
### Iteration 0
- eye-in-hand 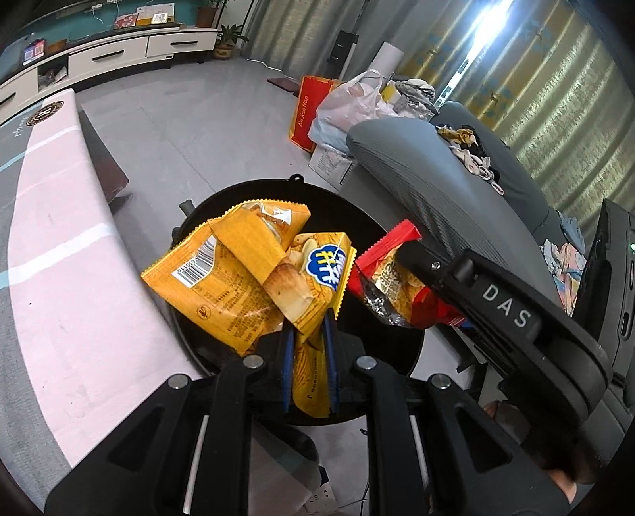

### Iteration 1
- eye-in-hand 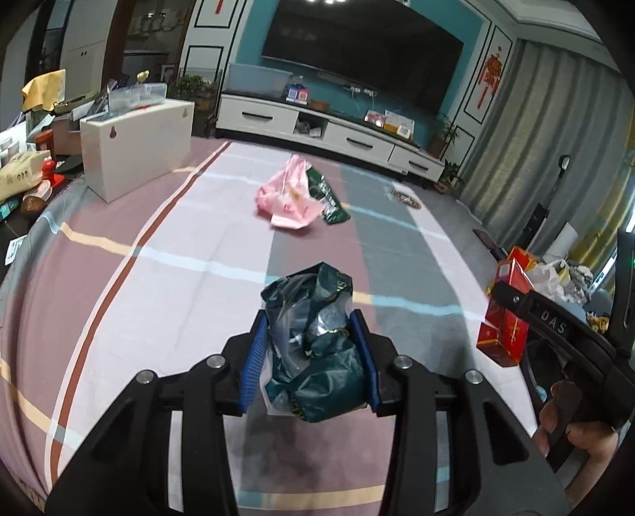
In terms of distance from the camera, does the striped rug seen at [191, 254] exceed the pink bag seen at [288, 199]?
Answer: No.
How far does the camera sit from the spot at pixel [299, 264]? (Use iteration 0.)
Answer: Looks like 5.0 inches.
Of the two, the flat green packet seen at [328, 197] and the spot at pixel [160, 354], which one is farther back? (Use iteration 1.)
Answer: The flat green packet seen at [328, 197] is more distant.
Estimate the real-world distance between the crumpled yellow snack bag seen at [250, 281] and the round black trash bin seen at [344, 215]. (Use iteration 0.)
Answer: It comes to 6.7 inches.
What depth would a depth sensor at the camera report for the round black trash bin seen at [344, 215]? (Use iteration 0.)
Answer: Close to 10.4 inches.
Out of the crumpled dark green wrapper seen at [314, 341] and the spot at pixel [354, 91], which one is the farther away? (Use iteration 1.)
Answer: Probably the spot at pixel [354, 91].
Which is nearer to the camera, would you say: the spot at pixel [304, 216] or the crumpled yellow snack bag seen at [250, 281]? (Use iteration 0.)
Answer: The crumpled yellow snack bag seen at [250, 281], I think.
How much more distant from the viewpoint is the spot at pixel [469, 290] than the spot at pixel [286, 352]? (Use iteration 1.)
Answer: 10.2 inches more distance.
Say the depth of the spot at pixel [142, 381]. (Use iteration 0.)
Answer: 4.1 inches.
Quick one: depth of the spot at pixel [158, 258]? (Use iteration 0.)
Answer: About 21.7 inches.
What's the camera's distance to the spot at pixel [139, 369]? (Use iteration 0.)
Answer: Close to 4.2 inches.
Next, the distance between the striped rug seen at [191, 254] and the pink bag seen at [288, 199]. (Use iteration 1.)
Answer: Around 5.6 inches.
